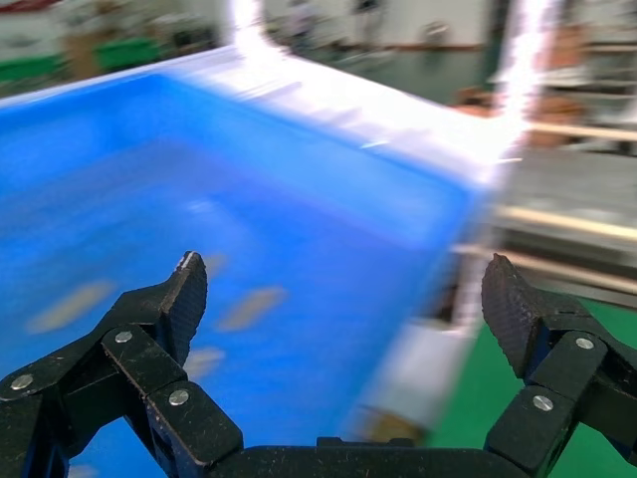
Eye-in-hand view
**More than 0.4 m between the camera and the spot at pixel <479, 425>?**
yes

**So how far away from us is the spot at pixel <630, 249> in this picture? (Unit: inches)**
Estimated at 35.3 in.

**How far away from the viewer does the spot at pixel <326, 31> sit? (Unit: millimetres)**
The spot at pixel <326, 31> sits about 5904 mm away.

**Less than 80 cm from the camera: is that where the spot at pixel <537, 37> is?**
yes

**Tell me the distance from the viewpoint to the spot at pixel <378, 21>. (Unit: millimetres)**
Roughly 5832 mm.

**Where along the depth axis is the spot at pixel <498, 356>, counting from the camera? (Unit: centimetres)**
63.5 cm, roughly.

